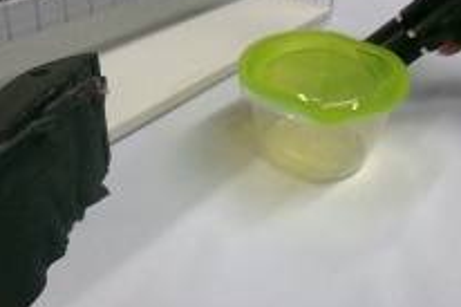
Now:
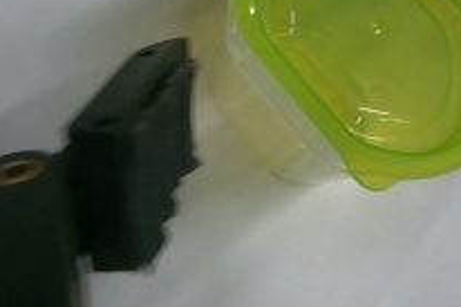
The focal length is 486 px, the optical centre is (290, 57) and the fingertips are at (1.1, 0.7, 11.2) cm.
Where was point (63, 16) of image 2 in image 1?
[165, 145]
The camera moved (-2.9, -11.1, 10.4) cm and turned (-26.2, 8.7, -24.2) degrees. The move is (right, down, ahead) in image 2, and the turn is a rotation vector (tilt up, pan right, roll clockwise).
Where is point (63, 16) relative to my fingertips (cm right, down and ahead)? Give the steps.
Match in image 1: (165, 145)
Lens distortion: small
Corrected for the turn = (165, 145) rotated by (26.2, -8.7, 24.2) degrees = (97, -161)
Shift in y = -161 − 16 = -177 px
Pixels from centre = -161 − 57 = -218 px
Depth = (focal length × move down − pixels from centre × move ahead) / shift = (486 × (-11.1) − (-218) × 10.4) / (-177) = (-5394.6 − (-2267.2)) / (-177) = -3127.4 / (-177) = 17.7 cm
Right of the camera = (x − centre x) × depth / focal length = (63 − 290) × 17.7 / 486 = -8.3 cm
Down from the camera = (y − centre y) × depth / focal length = (16 − 57) × 17.7 / 486 = -1.5 cm
Offset = (right, down, depth) − fingertips = (-8.3, -1.5, 17.7) − (1.1, 0.7, 11.2) = (-9.4, -2.2, 6.5) cm
Between the fingers? no
